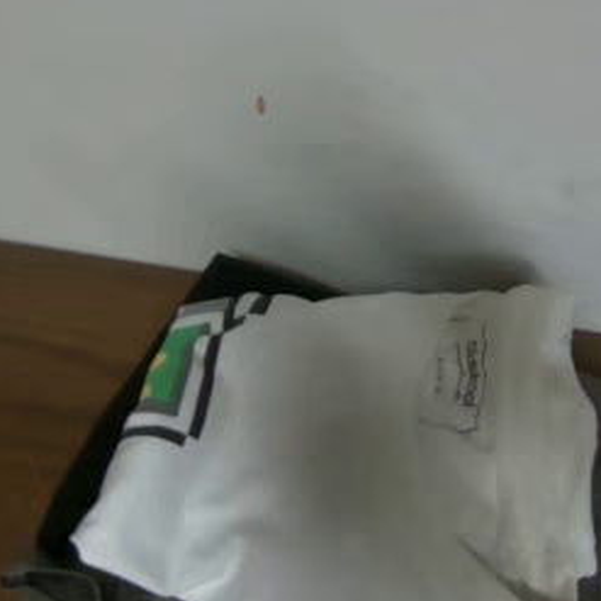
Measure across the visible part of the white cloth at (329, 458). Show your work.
Physical size: about 21.3 cm
Edges: (115, 458), (592, 458)
Size in pixels = 592 - 115 = 477 px
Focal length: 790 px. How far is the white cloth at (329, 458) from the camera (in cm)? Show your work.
Distance from the camera = focal length * physical size / size in pixels = 790 * 21.3 / 477 = 35.3 cm
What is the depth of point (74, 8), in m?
0.412
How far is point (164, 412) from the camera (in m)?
0.365
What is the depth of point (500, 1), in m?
0.363
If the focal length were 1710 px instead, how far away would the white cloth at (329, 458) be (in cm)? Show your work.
Distance from the camera = focal length * physical size / size in pixels = 1710 * 21.3 / 477 = 76.4 cm
